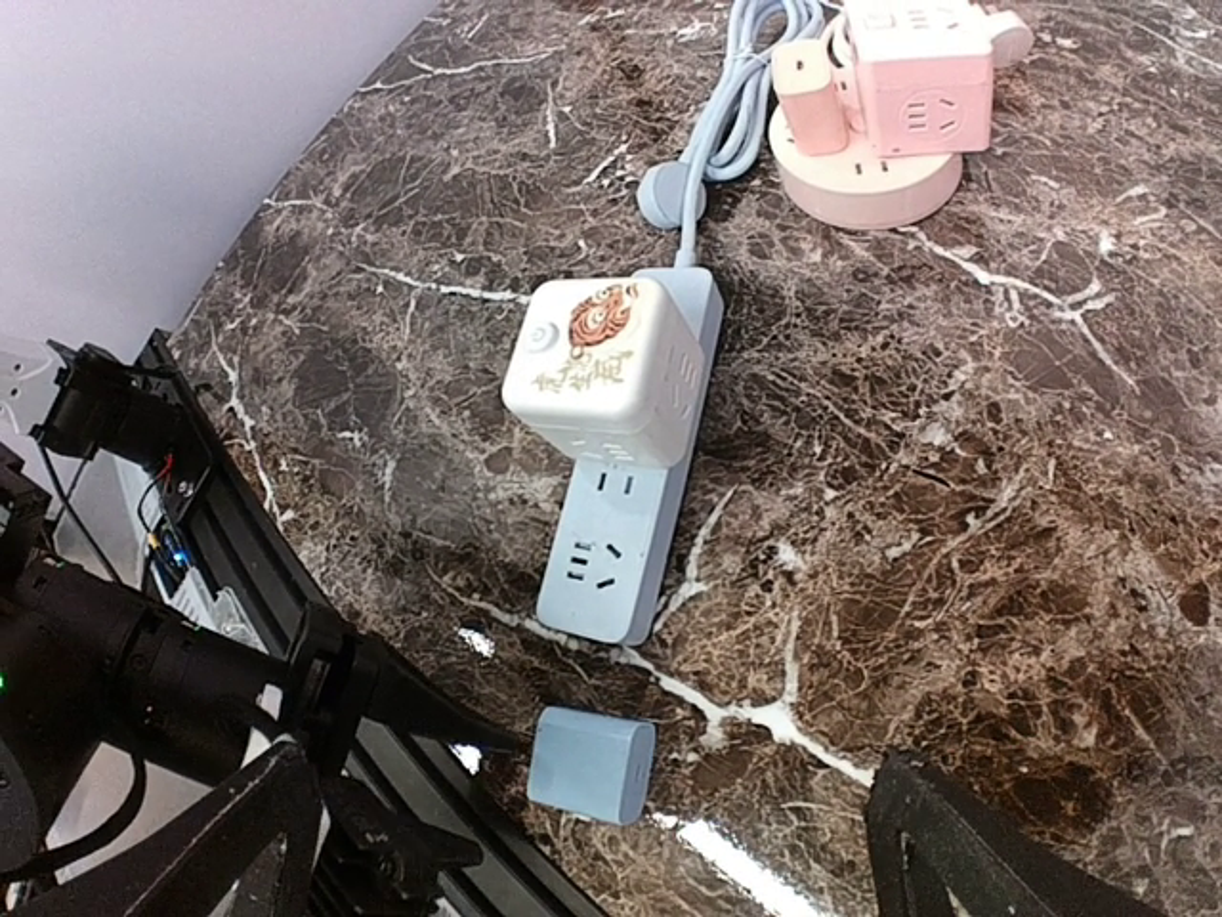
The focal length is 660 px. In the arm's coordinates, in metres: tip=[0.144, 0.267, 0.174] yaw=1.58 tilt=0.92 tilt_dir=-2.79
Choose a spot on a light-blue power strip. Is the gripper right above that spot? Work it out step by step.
Light-blue power strip: pixel (604, 574)
Going straight down, the gripper lands at: (772, 746)
Gap right in the image ≈ -0.059 m
Gap up in the image ≈ 0.072 m
Image right, in the arm's axes = (cos(yaw), sin(yaw)) = (cos(1.58), sin(1.58)) = (-0.009, 1.000)
Image up, in the arm's axes = (-sin(yaw), cos(yaw)) = (-1.000, -0.009)
Move = gap right * image right + gap up * image up = -0.059 * (-0.009, 1.000) + 0.072 * (-1.000, -0.009) = (-0.071, -0.060) m
New position = tip + move = (0.144, 0.267) + (-0.071, -0.060) = (0.073, 0.207) m
Length of the move = sqrt((-0.071)^2 + (-0.060)^2) = 0.093 m
Lined up (within 0.02 m)? 0.093 >= 0.02, so no
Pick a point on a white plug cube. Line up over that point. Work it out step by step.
White plug cube: pixel (604, 373)
Going straight down, the gripper lands at: (772, 746)
Gap right in the image ≈ -0.032 m
Gap up in the image ≈ 0.125 m
Image right, in the arm's axes = (cos(yaw), sin(yaw)) = (cos(1.58), sin(1.58)) = (-0.009, 1.000)
Image up, in the arm's axes = (-sin(yaw), cos(yaw)) = (-1.000, -0.009)
Move = gap right * image right + gap up * image up = -0.032 * (-0.009, 1.000) + 0.125 * (-1.000, -0.009) = (-0.125, -0.033) m
New position = tip + move = (0.144, 0.267) + (-0.125, -0.033) = (0.019, 0.234) m
Length of the move = sqrt((-0.125)^2 + (-0.033)^2) = 0.129 m
Already lined up (within 0.02 m)? 0.129 >= 0.02, so no
